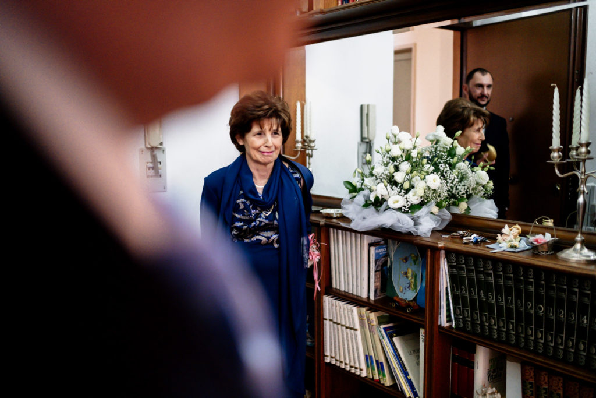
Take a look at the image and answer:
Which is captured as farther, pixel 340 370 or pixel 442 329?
pixel 340 370

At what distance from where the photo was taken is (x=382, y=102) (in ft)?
8.84

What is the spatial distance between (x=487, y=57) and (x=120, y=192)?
231 centimetres

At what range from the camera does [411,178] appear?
1.84 meters

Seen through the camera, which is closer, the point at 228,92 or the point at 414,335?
the point at 228,92

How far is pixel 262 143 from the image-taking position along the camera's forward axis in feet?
5.77

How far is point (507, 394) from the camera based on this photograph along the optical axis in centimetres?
166

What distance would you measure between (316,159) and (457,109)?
2.54 ft

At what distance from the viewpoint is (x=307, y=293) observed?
2.35 meters

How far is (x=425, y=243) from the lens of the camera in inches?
67.6

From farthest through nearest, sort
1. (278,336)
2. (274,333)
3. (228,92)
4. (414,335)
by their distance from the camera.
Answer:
(414,335) > (278,336) > (274,333) > (228,92)

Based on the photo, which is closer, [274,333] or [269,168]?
[274,333]

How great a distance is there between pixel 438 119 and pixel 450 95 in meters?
0.23

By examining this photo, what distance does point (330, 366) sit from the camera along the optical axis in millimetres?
2234

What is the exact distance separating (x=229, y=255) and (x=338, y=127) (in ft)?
7.27

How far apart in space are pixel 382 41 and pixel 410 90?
326 millimetres

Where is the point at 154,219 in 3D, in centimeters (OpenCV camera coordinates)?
(-7, 1, 24)

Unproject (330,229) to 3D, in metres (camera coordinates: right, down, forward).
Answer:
(0.14, 0.14, 2.21)

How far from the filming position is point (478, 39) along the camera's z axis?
2.19 m

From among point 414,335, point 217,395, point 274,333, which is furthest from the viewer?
point 414,335

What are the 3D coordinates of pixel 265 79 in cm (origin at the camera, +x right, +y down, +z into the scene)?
(-1, -5, 21)

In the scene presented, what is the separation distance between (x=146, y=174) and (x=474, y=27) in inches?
86.9

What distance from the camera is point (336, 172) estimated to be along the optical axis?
8.59 ft
